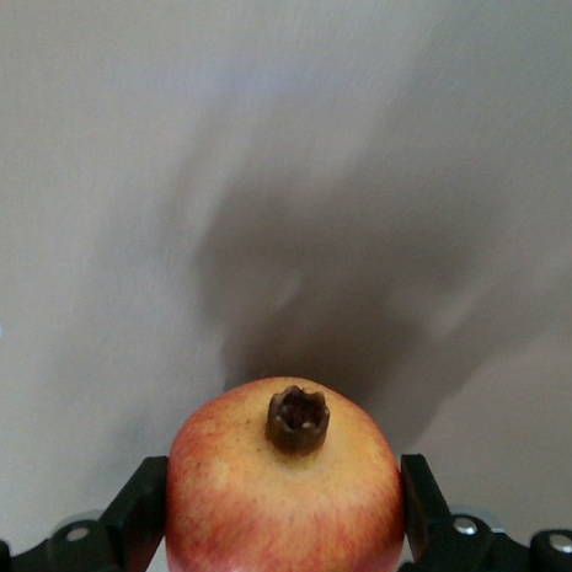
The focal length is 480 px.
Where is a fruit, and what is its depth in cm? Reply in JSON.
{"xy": [284, 501], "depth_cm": 11.9}
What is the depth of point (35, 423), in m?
0.190
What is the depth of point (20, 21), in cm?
13.3
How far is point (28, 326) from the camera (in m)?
0.172
